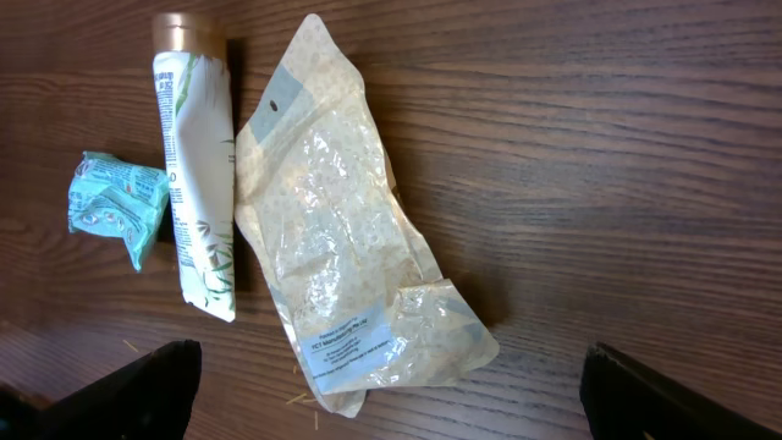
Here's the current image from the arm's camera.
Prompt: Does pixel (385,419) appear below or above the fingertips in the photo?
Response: In the photo, pixel (385,419) is below the fingertips.

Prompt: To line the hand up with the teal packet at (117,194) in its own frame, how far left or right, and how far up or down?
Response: The gripper should go 22.7 centimeters left and 4.8 centimeters down.

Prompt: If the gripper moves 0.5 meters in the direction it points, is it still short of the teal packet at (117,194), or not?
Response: No.

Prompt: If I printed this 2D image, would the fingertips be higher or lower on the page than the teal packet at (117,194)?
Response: In the 2D image, the fingertips appear lower than the teal packet at (117,194).

